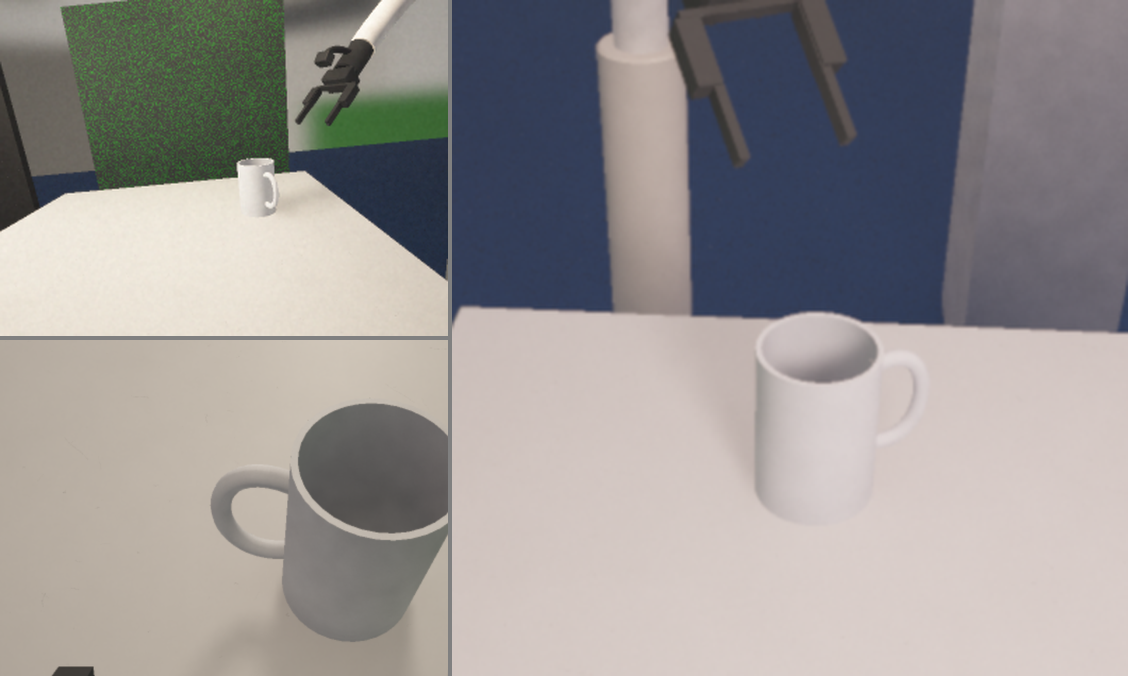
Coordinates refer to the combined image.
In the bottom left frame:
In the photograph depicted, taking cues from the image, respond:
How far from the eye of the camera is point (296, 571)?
257mm

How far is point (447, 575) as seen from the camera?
0.300 meters

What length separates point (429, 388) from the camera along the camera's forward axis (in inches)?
15.17

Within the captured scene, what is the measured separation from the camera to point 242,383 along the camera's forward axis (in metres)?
0.396

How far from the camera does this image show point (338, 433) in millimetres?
250

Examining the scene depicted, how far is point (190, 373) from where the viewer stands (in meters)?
0.404

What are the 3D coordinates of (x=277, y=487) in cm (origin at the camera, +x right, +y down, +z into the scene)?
(2.3, -0.9, 23.6)

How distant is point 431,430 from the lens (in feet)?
0.764

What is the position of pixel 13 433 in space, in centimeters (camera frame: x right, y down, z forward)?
(-13.6, -4.7, 37.8)

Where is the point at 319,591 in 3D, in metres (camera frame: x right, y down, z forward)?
(0.044, 0.038, 0.249)

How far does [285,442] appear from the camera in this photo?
0.363 m

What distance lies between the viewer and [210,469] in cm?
35.3
